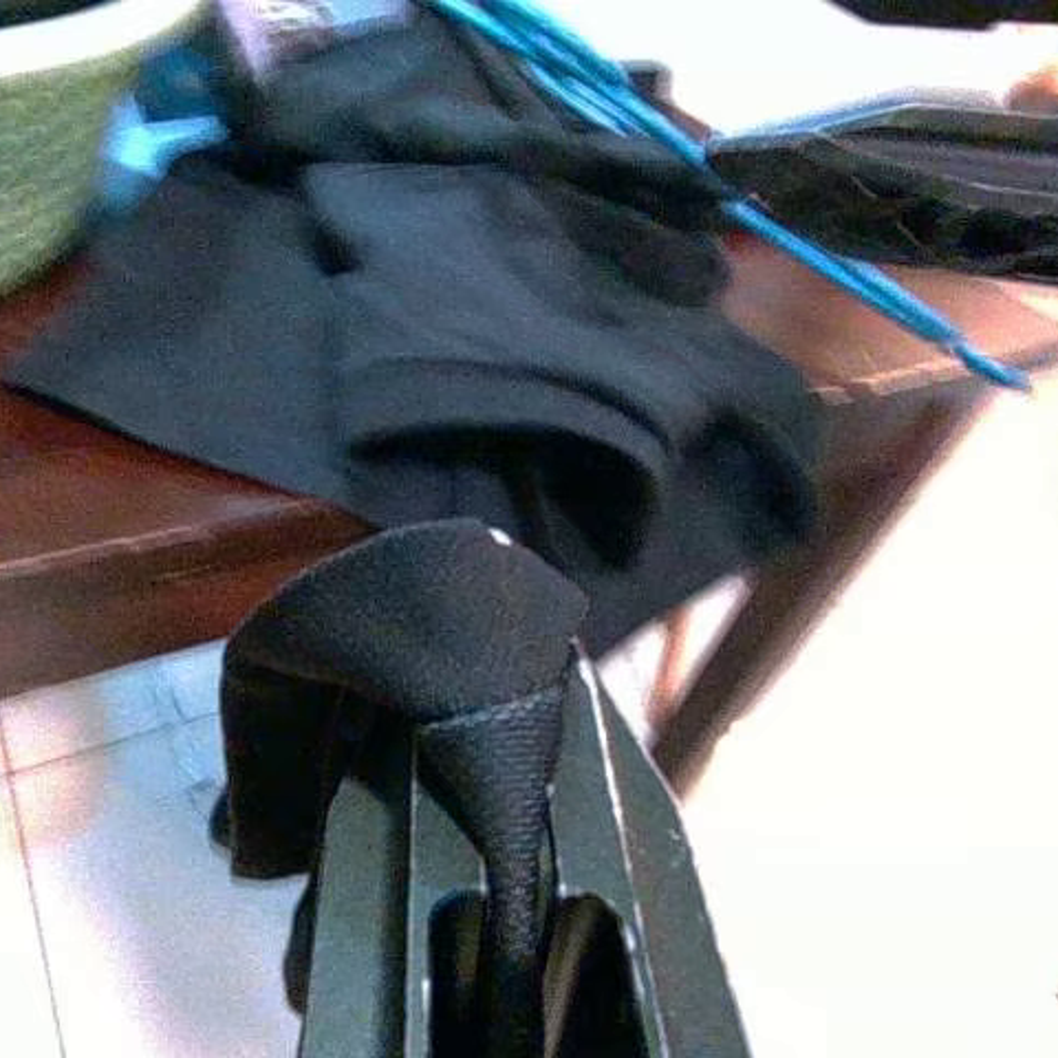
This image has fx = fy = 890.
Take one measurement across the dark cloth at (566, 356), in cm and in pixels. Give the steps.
Physical span ≈ 26.4 cm
Opposite edges: (170, 178), (807, 465)
Apparent span = √((807 - 170)² + (465 - 178)²) = 699 px
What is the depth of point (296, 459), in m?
0.260
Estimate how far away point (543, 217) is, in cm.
31.6
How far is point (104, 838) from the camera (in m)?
0.858
